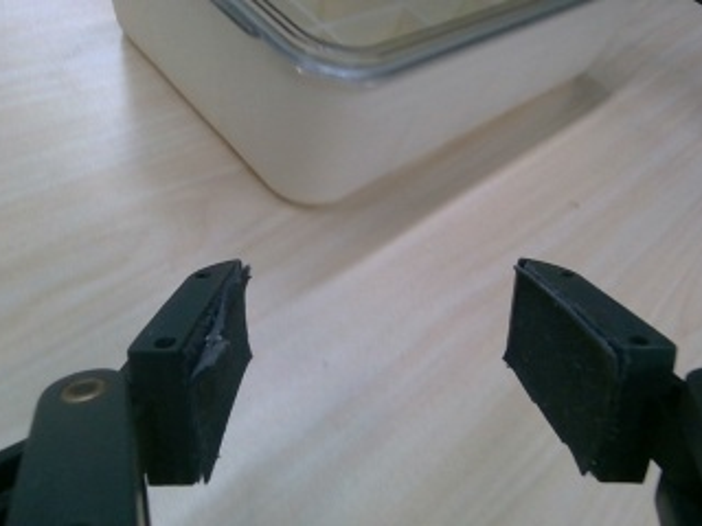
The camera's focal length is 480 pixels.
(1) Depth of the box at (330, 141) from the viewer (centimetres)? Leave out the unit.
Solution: 18.6
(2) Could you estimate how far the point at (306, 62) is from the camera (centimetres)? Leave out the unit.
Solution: 15.5
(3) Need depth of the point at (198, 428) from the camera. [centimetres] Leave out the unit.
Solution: 7.2
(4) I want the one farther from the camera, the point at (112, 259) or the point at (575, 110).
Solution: point at (575, 110)
